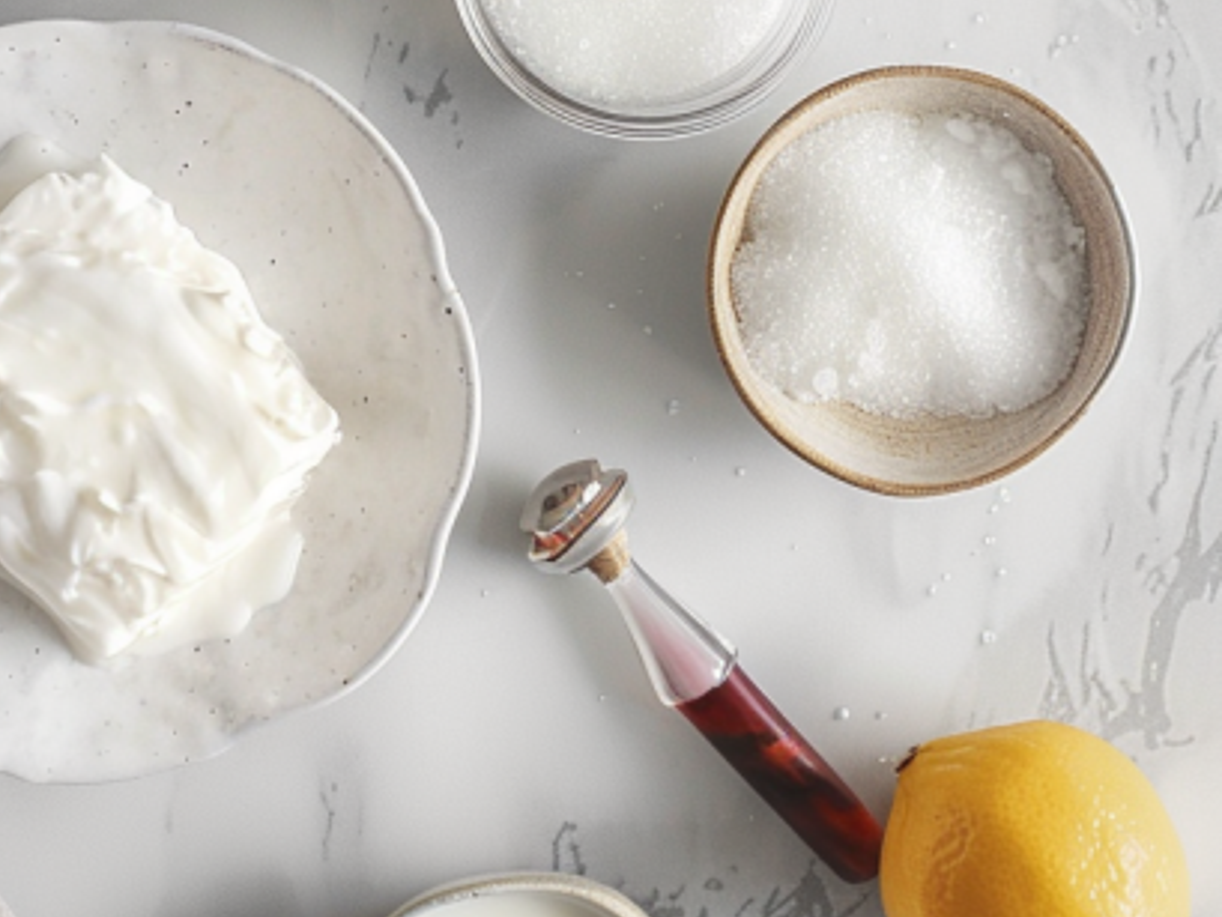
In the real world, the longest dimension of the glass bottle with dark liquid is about 11.1 cm.
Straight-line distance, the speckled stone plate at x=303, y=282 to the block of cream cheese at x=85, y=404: 5.6 cm.
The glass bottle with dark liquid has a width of 1.9 cm.
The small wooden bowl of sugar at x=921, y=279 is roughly 9.1 cm across.
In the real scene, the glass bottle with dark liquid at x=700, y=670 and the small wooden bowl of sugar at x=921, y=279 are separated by 9.7 cm, point to point.
